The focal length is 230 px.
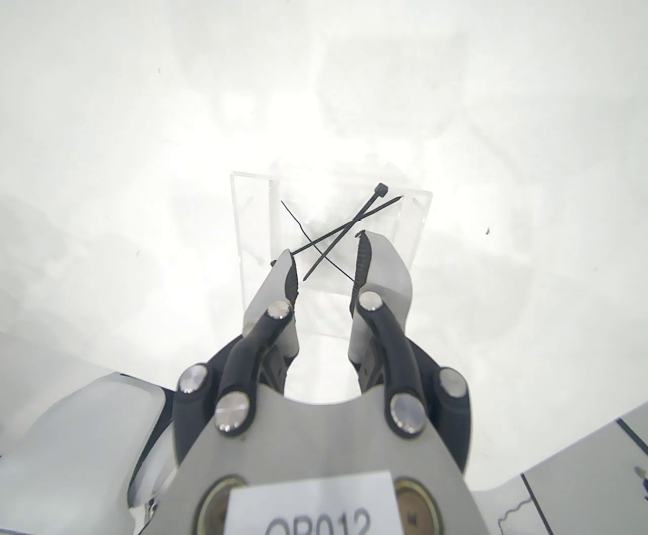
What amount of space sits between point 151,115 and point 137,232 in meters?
0.091

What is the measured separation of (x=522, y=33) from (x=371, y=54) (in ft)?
0.221

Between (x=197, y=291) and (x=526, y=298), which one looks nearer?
(x=526, y=298)

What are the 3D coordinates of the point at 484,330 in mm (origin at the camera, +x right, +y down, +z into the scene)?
(112, 62, 174)

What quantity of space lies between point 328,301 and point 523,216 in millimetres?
142

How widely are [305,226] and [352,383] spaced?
0.167 m

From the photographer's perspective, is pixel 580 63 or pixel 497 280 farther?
pixel 497 280

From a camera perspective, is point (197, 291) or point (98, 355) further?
point (98, 355)

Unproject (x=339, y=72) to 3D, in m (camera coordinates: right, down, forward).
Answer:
(0.000, -0.092, 0.116)

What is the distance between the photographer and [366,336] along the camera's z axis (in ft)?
0.256

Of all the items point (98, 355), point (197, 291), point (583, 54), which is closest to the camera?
point (583, 54)

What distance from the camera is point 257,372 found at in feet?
0.217

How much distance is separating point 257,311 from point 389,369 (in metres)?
0.053

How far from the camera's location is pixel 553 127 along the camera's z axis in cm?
11.5

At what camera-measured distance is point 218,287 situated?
0.192 meters

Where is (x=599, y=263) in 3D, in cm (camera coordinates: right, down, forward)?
(16.3, 0.8, 14.2)

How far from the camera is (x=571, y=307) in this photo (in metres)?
0.157

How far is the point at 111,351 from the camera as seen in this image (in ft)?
0.819

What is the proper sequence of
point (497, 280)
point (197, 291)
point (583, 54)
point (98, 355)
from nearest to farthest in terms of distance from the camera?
point (583, 54) → point (497, 280) → point (197, 291) → point (98, 355)

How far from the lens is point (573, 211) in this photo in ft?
0.430

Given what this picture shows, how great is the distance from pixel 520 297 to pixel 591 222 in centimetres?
6.0

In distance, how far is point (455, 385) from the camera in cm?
6.8

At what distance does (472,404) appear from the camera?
210 millimetres
